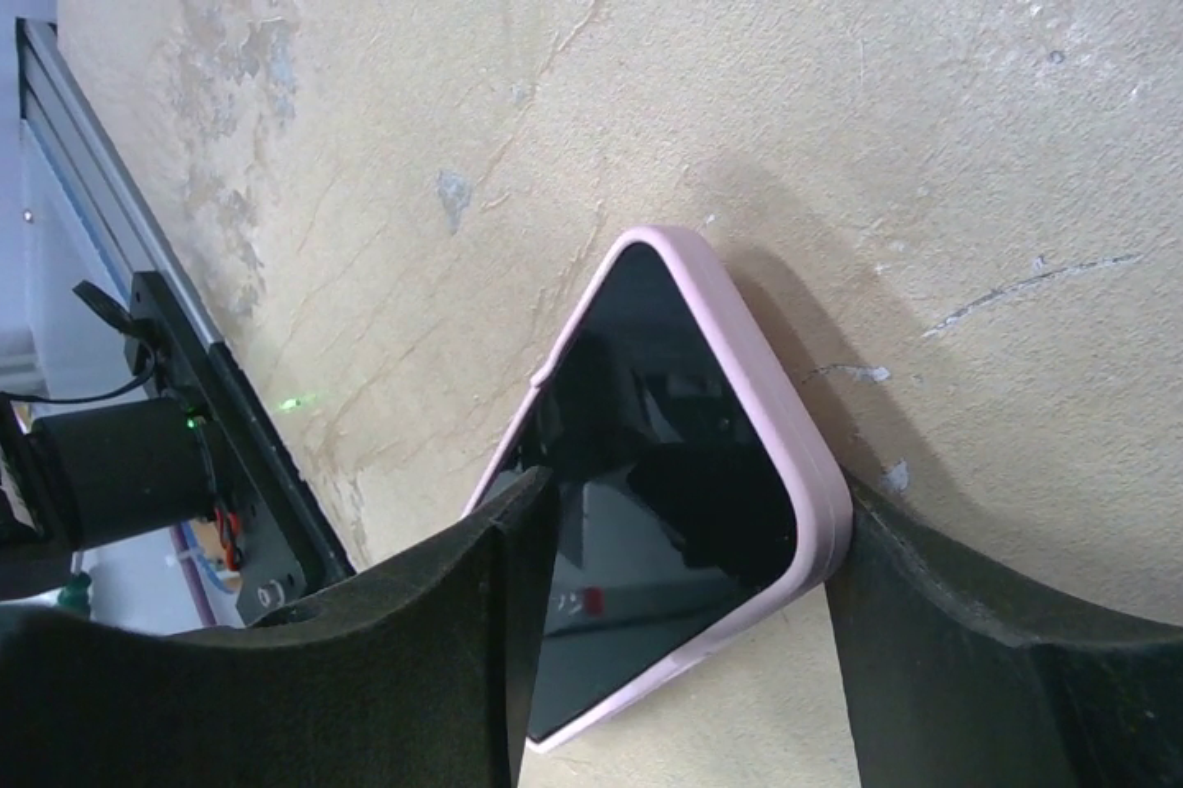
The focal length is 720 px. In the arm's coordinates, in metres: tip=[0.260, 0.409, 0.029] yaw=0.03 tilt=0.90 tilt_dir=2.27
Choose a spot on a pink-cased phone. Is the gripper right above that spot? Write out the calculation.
Pink-cased phone: at (802, 458)
Going straight down, the gripper lands at: (689, 478)
Error right in the picture ≈ 0.030 m
Error up in the picture ≈ 0.012 m
Picture right, in the arm's axes = (cos(yaw), sin(yaw)) = (cos(0.03), sin(0.03)) = (1.000, 0.030)
Picture up, in the arm's axes = (-sin(yaw), cos(yaw)) = (-0.030, 1.000)
Move = error right × picture right + error up × picture up = 0.030 × (1.000, 0.030) + 0.012 × (-0.030, 1.000) = (0.030, 0.013) m
Target = tip + move = (0.260, 0.409) + (0.030, 0.013) = (0.290, 0.422) m
Distance to move = √(0.030² + 0.013²) = 0.033 m
Lined up (within 0.02 m)? 0.033 ≥ 0.02, so no
